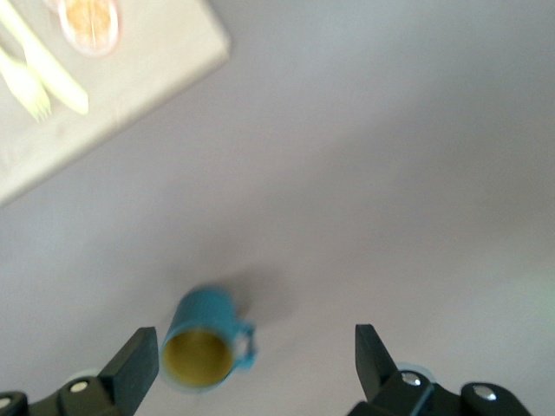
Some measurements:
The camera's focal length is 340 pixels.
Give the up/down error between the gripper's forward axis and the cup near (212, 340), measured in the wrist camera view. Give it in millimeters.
135 mm down
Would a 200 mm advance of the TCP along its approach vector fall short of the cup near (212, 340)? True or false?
true
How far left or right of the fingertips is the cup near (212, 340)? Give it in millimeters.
71 mm left
